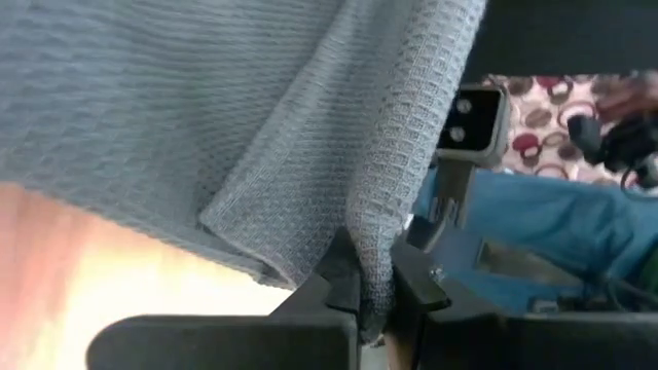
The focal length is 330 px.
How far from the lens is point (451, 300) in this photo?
0.200 feet

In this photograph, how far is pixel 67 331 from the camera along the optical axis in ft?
0.302

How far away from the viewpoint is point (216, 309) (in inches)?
5.11

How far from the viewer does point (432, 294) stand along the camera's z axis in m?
0.063

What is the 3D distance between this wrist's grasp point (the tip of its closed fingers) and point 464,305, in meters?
0.053

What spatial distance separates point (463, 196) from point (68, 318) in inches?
7.46

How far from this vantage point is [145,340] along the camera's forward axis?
3.6 centimetres

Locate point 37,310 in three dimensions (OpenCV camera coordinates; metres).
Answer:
(-0.077, 0.032, 0.087)

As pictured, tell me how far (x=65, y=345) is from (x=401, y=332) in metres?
0.093

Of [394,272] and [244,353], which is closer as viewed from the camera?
[244,353]

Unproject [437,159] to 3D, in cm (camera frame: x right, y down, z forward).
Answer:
(6.5, -1.7, 20.5)

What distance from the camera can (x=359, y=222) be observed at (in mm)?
94

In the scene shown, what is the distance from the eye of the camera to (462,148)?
197 millimetres

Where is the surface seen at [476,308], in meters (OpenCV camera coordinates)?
(0.025, 0.021, 0.058)

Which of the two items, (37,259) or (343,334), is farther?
(37,259)

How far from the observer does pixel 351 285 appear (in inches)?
2.64

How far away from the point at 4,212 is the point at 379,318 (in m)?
0.096

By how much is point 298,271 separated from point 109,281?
0.056m

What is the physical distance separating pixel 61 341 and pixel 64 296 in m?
0.013

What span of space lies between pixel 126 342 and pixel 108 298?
0.079 meters

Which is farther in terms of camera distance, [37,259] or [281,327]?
[37,259]

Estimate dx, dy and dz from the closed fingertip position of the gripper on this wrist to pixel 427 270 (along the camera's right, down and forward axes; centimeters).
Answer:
(1.1, -0.1, -3.6)

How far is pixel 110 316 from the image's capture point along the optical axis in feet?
0.330

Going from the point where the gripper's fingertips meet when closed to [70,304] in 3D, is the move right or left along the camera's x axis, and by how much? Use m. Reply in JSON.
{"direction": "left", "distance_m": 0.083}
